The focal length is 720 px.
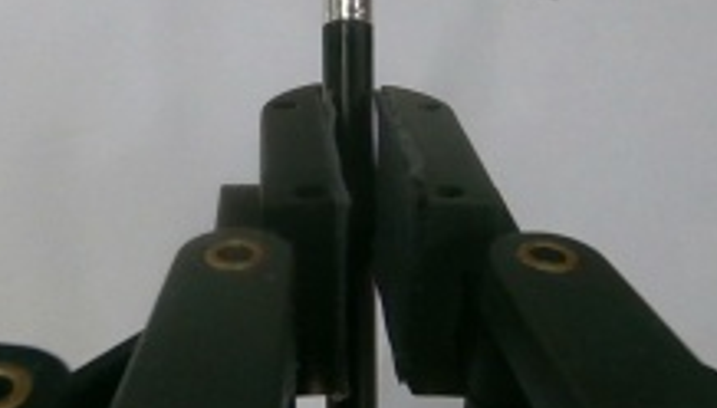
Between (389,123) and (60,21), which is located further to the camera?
(60,21)

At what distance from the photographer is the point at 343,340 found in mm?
89

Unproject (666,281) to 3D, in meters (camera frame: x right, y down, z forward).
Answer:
(0.079, 0.020, 0.189)

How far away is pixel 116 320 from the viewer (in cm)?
17.8

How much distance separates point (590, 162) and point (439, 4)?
6.5cm

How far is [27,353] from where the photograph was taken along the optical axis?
0.218 ft

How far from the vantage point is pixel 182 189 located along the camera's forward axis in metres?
0.193

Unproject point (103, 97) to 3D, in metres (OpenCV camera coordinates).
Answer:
(-0.074, -0.031, 0.204)

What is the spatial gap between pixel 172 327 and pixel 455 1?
0.176 m

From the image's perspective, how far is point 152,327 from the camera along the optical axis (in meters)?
0.067

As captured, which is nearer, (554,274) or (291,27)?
(554,274)

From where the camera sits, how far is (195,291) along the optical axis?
72 mm

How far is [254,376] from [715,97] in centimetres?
19.2

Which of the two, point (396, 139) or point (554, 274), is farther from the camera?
point (396, 139)

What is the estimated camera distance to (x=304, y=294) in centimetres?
8.7

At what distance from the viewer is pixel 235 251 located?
8.0cm

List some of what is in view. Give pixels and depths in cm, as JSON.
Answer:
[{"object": "black handle", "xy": [350, 120], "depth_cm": 10.8}]

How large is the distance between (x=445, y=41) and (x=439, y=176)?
134 millimetres
